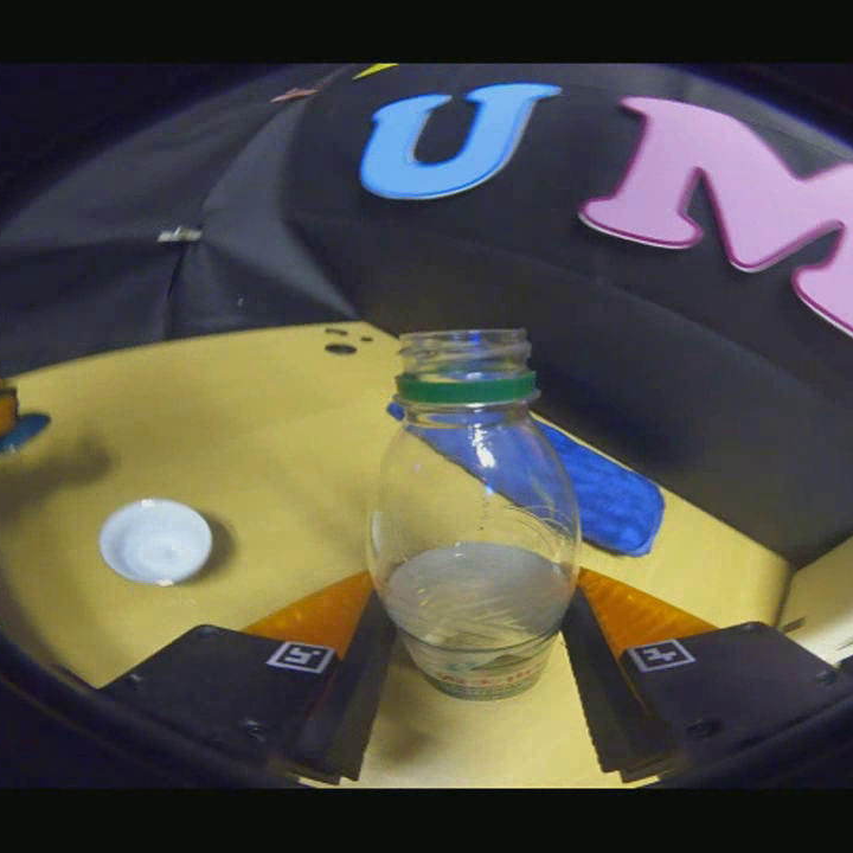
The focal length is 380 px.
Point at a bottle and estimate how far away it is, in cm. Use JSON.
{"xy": [472, 546], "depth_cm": 9.0}
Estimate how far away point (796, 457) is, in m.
0.311
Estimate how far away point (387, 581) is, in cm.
10.0
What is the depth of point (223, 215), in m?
0.415
